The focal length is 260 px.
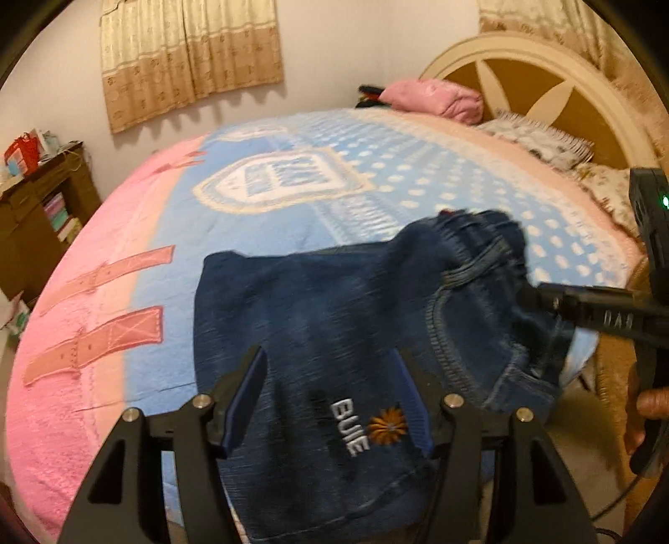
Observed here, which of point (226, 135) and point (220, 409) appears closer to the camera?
point (220, 409)

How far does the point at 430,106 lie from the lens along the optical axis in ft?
3.49

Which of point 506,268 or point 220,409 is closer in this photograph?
point 220,409

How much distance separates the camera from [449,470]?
44mm

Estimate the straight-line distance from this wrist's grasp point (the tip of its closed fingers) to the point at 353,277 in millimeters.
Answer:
57

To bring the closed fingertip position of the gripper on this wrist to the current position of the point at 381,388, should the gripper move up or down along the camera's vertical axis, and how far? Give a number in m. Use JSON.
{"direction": "down", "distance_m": 0.020}

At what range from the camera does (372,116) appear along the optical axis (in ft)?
3.64

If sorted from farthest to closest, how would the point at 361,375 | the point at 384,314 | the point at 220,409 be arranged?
1. the point at 384,314
2. the point at 361,375
3. the point at 220,409

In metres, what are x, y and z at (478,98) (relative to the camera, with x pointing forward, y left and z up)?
(1.058, -0.943, 1.164)

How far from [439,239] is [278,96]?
2.30 meters

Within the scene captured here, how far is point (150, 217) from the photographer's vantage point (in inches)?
14.86

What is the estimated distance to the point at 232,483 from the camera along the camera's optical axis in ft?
0.30

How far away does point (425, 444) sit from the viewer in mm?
61

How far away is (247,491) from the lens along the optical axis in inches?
3.53

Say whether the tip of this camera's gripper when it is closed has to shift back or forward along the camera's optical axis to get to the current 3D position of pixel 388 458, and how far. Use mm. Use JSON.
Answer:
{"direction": "back", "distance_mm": 30}

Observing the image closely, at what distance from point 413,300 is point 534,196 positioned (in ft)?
1.90

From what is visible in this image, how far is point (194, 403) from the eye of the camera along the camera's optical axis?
6.8 centimetres

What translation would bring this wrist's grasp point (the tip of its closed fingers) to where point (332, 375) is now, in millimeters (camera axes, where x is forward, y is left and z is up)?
(1, -3, -14)

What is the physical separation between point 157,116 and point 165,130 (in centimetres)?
17.2

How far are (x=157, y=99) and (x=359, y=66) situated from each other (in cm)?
179.4

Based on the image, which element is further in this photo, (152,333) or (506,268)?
(152,333)

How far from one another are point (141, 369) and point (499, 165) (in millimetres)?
936

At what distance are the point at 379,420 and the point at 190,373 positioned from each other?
0.17 metres

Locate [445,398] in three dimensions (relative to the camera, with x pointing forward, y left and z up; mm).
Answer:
(71, -39, -37)

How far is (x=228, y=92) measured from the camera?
1565 millimetres

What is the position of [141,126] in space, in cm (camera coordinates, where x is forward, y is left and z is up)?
(140.9, 157.6, 134.4)

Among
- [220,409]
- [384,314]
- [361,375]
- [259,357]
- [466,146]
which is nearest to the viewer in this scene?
[220,409]
